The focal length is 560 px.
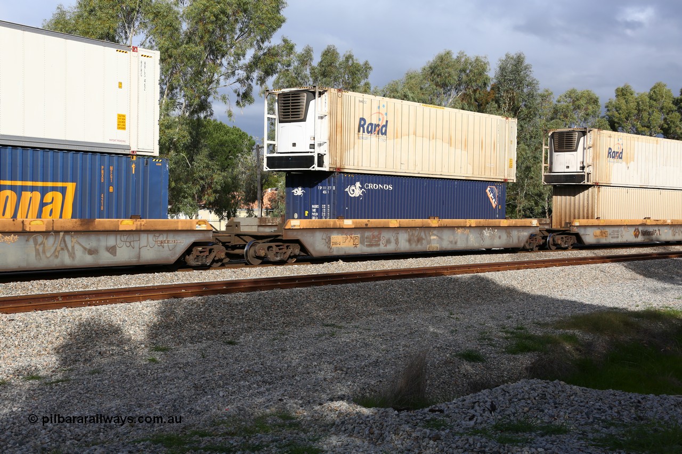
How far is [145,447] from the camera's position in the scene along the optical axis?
4562 millimetres

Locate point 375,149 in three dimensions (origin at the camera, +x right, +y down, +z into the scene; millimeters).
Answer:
(1105, -2502, 17984)

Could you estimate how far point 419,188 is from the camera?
19.3 metres

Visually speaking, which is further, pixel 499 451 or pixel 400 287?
pixel 400 287

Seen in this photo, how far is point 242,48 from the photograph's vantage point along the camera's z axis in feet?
117

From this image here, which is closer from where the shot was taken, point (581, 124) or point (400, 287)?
point (400, 287)

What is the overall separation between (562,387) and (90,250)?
10.6 meters

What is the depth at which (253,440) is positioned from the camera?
15.8 ft

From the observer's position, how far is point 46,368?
6730 mm

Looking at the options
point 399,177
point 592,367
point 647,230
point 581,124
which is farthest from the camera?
point 581,124

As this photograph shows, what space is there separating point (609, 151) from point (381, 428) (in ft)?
76.2

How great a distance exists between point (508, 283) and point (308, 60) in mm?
44416

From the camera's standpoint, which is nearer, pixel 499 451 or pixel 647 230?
pixel 499 451

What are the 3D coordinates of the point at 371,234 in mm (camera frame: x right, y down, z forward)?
(974, 237, 17766)

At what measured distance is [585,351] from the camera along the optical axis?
28.3 ft

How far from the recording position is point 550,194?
163 ft

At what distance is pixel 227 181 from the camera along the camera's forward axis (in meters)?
39.0

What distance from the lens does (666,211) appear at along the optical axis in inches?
1102

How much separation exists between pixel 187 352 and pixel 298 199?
33.5ft

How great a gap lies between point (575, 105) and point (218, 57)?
171ft

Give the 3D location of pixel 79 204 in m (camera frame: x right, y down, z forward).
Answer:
(-6.12, -0.54, 13.09)

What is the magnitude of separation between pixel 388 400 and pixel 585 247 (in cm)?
2358

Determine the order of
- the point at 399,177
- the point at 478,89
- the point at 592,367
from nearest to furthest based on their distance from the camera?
the point at 592,367
the point at 399,177
the point at 478,89
